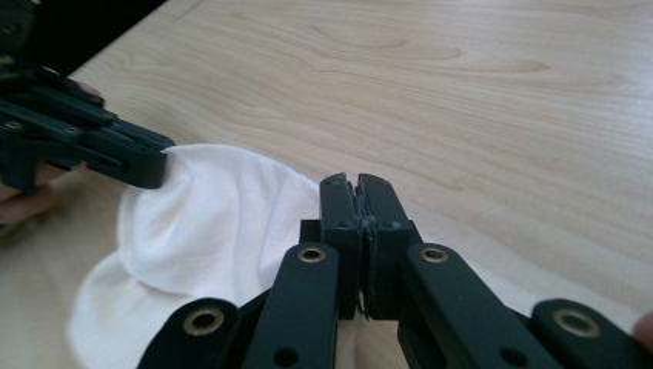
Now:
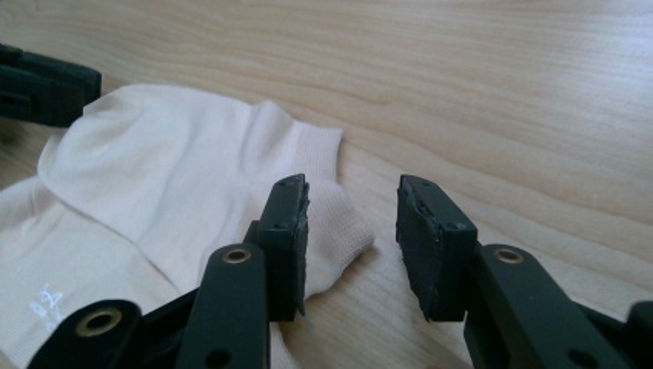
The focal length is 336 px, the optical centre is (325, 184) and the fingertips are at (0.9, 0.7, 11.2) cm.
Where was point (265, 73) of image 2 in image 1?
[339, 145]
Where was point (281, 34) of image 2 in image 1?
[353, 104]
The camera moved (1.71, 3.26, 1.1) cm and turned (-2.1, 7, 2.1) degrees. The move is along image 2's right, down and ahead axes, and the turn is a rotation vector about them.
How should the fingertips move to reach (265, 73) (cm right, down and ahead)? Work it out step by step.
Match in image 1: (339, 145)
Lens distortion: small
Without the rotation = (339, 145) rotated by (2.1, -7, -2.1) degrees = (296, 133)
Shift in y = 133 - 73 = 60 px
Pixels from centre = 133 - 184 = -51 px
Depth = (focal length * move down - pixels from centre * move ahead) / shift = (336 * 3.26 - (-51) * 1.1) / 60 = (1095.36 - (-56.1)) / 60 = 1151.46 / 60 = 19.2 cm
Right of the camera = (x - centre x) * depth / focal length = (265 - 325) * 19.2 / 336 = -3.4 cm
Down from the camera = (y - centre y) * depth / focal length = (73 - 184) * 19.2 / 336 = -6.3 cm
From the fingertips = (right, down, depth) - fingertips = (-3.4, -6.3, 19.2) - (0.9, 0.7, 11.2) = (-4.3, -7.0, 8.0) cm
Would the fingertips close on that exact spot? no
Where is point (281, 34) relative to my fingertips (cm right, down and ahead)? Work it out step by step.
Match in image 1: (353, 104)
Lens distortion: small
Without the rotation = (353, 104) rotated by (2.1, -7, -2.1) degrees = (309, 91)
Shift in y = 91 - 34 = 57 px
Pixels from centre = 91 - 184 = -93 px
Depth = (focal length * move down - pixels from centre * move ahead) / shift = (336 * 3.26 - (-93) * 1.1) / 57 = (1095.36 - (-102.3)) / 57 = 1197.66 / 57 = 21.0 cm
Right of the camera = (x - centre x) * depth / focal length = (281 - 325) * 21.0 / 336 = -2.8 cm
Down from the camera = (y - centre y) * depth / focal length = (34 - 184) * 21.0 / 336 = -9.4 cm
From the fingertips = (right, down, depth) - fingertips = (-2.8, -9.4, 21.0) - (0.9, 0.7, 11.2) = (-3.7, -10.1, 9.8) cm
Would the fingertips close on that exact spot? no
